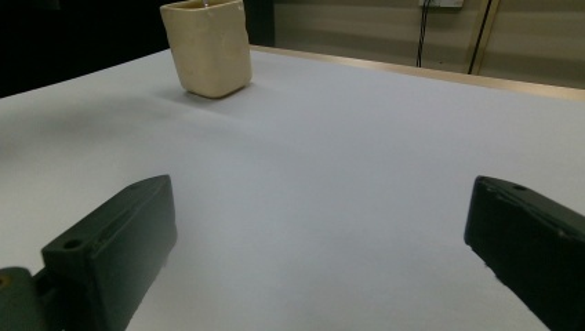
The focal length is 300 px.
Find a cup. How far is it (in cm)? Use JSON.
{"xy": [203, 25], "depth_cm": 33.7}
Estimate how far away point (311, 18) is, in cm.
154.7
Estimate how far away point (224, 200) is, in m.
0.23
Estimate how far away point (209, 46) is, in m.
0.35
